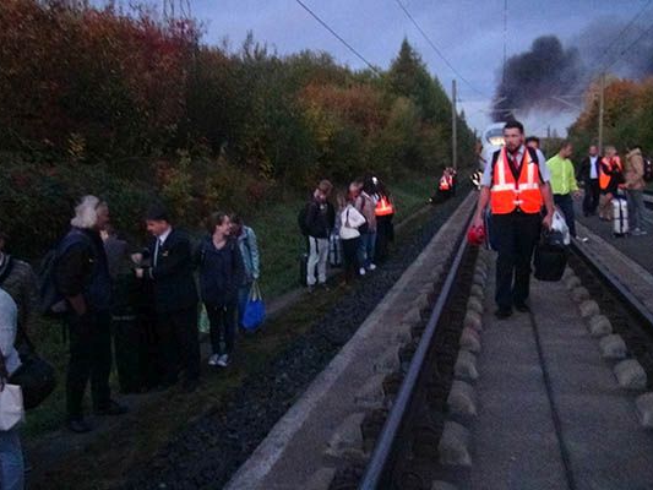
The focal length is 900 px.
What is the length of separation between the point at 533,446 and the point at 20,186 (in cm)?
864

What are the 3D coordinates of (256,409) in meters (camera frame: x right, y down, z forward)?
(-0.62, 1.45, 7.97)

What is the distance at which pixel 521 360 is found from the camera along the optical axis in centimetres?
837

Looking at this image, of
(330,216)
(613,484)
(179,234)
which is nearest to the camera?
(613,484)

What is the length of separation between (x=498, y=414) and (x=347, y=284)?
9240mm

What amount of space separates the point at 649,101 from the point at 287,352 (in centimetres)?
4744

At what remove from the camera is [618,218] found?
64.2 ft

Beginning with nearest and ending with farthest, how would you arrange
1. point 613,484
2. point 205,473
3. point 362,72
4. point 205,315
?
point 613,484 → point 205,473 → point 205,315 → point 362,72

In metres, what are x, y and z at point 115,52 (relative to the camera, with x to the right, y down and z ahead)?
(-3.96, -3.63, 16.94)

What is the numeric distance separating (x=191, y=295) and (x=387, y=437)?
3.82 metres

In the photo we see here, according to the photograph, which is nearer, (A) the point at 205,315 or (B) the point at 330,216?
(A) the point at 205,315

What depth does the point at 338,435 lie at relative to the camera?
6.19 m

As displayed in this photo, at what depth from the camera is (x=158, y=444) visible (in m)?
7.13

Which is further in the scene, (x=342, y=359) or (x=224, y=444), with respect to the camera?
(x=342, y=359)

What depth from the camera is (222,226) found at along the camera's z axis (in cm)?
951

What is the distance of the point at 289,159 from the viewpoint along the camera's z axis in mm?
29101

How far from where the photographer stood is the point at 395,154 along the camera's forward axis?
49.0 meters

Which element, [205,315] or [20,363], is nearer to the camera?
[20,363]

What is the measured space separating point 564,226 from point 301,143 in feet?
64.2

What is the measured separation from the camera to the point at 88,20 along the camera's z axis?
1680cm

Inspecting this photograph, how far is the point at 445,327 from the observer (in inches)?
364

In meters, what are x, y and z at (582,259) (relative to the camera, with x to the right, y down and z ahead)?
(3.95, 0.22, 13.95)

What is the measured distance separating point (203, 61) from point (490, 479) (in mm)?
19952
